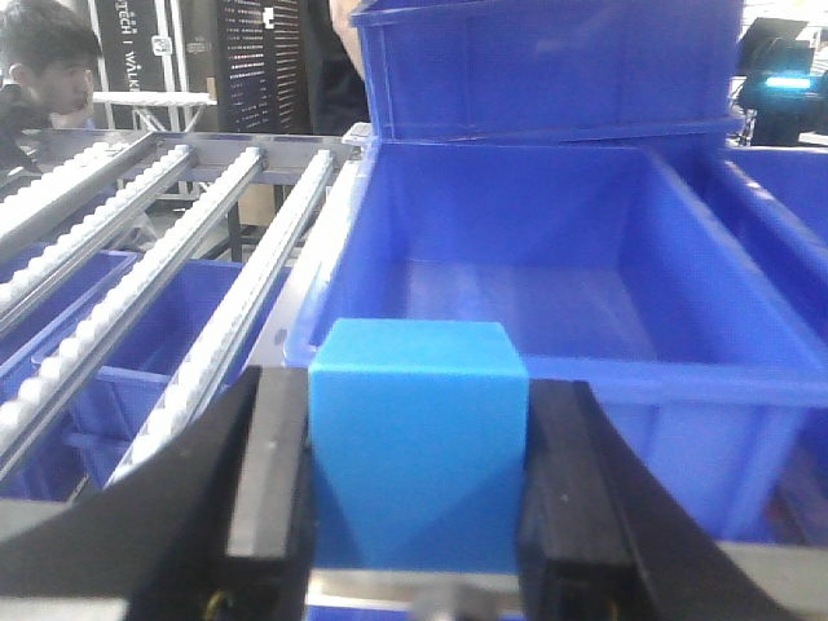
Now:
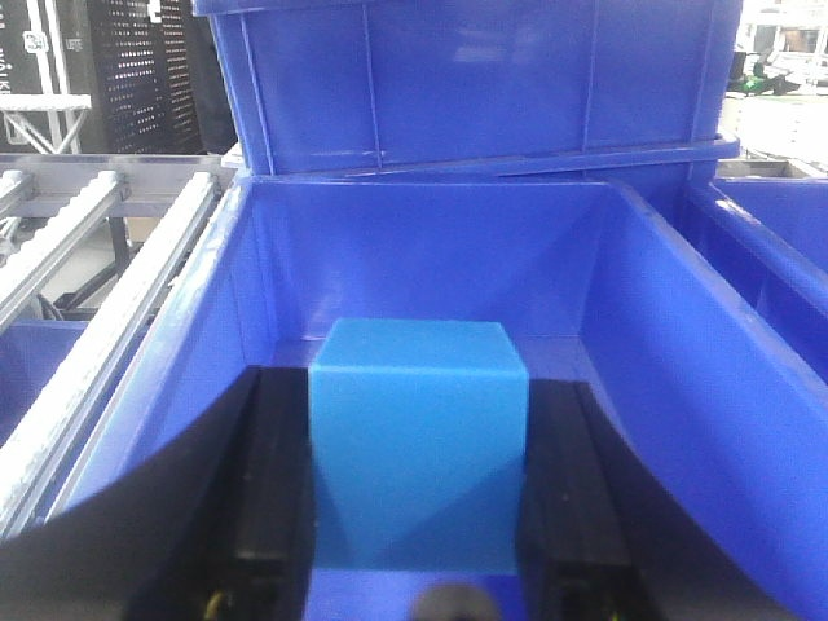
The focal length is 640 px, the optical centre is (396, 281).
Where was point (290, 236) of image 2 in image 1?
[404, 182]
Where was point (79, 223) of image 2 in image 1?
[234, 187]
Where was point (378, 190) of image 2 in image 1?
[468, 150]
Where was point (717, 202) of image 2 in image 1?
[724, 166]
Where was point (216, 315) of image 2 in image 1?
[365, 219]
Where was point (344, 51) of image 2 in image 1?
[449, 51]
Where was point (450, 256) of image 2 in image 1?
[519, 201]
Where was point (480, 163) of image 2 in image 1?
[543, 132]
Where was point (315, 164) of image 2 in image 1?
[423, 133]
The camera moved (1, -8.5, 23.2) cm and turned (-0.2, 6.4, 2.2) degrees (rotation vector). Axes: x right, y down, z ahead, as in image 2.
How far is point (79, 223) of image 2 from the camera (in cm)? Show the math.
Same point in image 1: (234, 187)
Lens distortion: small
Corrected for the turn = (234, 187) rotated by (0.2, -6.4, -2.2) degrees = (152, 189)
Shift in x = 152 - 79 = 73 px
Pixels from centre = 152 - 396 = -244 px
Depth = (focal length * move right - pixels from centre * move ahead) / shift = (640 * 1 - (-244) * 23.2) / 73 = (640 - (-5660.8)) / 73 = 6300.8 / 73 = 86.3 cm
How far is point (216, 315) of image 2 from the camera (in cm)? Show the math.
Same point in image 1: (365, 219)
Lens distortion: small
Corrected for the turn = (365, 219) rotated by (0.2, -6.4, -2.2) degrees = (290, 219)
Shift in y = 219 - 315 = -96 px
Pixels from centre = 219 - 281 = -62 px
Depth = (focal length * move down - pixels from centre * move ahead) / shift = (640 * (-8.5) - (-62) * 23.2) / (-96) = (-5440 - (-1438.4)) / (-96) = -4001.6 / (-96) = 41.7 cm
